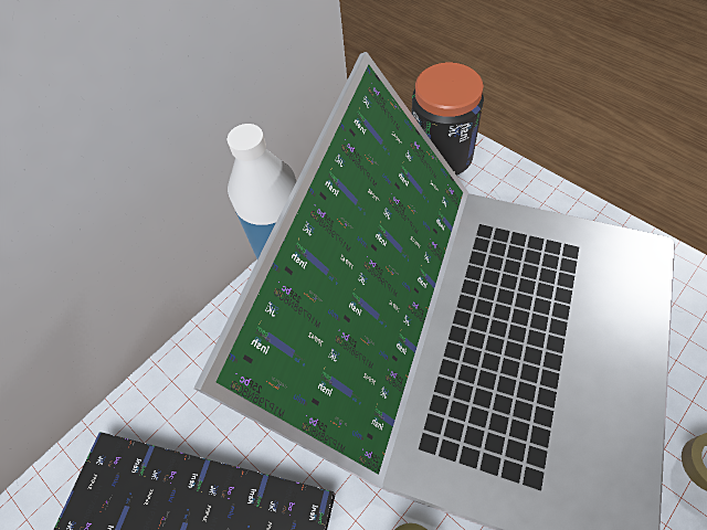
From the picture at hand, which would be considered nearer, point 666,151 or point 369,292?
point 369,292

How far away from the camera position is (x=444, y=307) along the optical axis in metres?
0.551

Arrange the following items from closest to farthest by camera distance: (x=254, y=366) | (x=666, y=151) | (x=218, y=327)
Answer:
(x=254, y=366) → (x=218, y=327) → (x=666, y=151)

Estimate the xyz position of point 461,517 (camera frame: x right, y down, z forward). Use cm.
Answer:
(9.4, 21.9, 45.1)

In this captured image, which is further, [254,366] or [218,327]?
[218,327]

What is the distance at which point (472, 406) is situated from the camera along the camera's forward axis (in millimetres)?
495

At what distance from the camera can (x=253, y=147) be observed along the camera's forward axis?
0.425m

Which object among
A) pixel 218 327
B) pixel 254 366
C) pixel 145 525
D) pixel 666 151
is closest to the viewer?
pixel 254 366

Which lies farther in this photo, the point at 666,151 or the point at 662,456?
the point at 666,151

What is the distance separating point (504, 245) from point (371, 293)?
0.628 ft

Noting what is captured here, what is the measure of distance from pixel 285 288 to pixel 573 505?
31.1cm

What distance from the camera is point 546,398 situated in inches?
19.46

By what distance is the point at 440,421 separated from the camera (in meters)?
0.491

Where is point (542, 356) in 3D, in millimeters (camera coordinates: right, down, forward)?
(188, 91, 516)

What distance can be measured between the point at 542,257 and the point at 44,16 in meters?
0.532

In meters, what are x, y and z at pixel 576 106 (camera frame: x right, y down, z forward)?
(0.728, -0.519, 1.699)

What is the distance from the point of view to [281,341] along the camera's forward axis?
0.394m

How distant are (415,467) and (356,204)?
245mm

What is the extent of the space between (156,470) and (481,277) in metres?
0.376

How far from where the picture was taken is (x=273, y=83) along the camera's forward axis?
0.706 m

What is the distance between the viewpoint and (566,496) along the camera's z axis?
45.2 cm

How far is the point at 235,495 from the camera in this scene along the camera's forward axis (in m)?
0.464

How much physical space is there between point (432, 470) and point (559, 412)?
13.2cm
